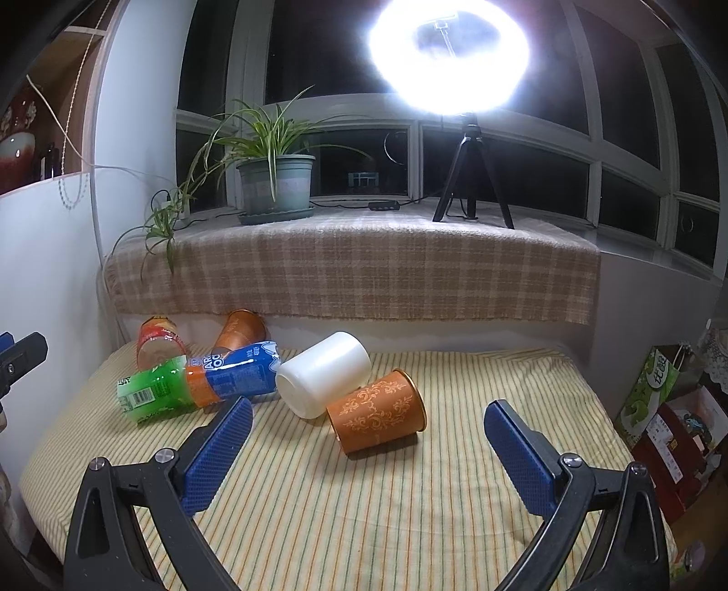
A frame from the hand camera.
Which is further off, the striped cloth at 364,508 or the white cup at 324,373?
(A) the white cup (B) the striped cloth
(A)
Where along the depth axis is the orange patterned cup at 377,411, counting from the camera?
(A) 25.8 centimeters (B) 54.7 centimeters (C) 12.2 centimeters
(A)
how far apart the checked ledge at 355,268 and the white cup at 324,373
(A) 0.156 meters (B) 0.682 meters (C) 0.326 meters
(A)
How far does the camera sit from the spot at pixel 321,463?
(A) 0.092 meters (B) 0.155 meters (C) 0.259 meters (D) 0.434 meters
(C)
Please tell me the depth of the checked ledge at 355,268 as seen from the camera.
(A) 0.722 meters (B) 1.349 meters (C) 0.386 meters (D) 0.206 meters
(C)
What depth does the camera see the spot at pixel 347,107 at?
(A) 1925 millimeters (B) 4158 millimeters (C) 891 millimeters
(C)
